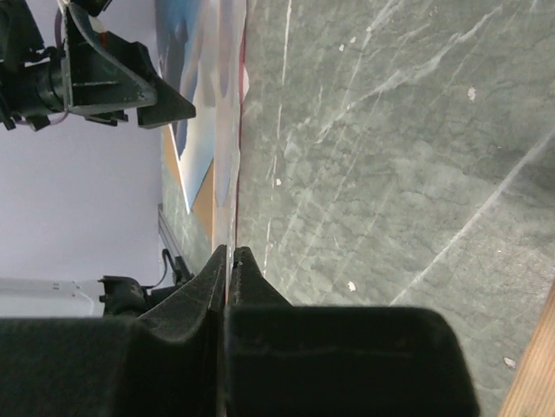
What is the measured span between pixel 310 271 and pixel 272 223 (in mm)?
65

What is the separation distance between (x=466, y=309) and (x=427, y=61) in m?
0.112

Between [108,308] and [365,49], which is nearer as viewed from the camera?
[365,49]

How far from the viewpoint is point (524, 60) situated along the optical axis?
0.139m

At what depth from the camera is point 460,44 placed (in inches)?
6.28

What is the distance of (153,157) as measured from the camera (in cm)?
79.4

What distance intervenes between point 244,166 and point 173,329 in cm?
32.0

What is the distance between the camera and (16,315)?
47.6cm

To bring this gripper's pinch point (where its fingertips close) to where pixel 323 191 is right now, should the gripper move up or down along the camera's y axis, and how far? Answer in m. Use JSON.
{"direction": "up", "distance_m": 0.030}

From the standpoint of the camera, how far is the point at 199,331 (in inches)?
2.50

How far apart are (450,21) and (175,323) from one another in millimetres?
164

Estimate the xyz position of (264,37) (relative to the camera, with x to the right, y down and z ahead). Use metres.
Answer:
(-0.012, -0.142, 0.312)

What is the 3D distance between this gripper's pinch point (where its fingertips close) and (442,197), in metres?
0.098

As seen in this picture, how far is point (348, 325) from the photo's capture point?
3.4 cm

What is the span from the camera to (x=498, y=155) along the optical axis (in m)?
0.152

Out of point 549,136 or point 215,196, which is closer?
point 549,136

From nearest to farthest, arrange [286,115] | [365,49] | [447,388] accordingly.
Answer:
[447,388], [365,49], [286,115]

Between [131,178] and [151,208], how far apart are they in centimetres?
8.5

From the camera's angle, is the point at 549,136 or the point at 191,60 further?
the point at 191,60

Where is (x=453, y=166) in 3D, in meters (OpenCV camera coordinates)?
(0.076, -0.018, 0.169)

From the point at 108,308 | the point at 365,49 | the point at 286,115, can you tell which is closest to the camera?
the point at 365,49

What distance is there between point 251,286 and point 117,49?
0.405 m

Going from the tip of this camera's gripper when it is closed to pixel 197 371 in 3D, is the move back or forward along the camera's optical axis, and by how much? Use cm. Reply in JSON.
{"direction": "back", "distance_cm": 9.7}

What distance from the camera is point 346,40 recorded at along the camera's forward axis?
221 mm

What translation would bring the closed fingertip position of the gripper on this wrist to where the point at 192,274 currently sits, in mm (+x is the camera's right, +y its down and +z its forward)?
(-128, 93, 484)

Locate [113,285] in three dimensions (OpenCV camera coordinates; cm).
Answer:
(-25.7, 12.0, 56.9)

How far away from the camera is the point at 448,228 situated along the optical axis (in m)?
0.175
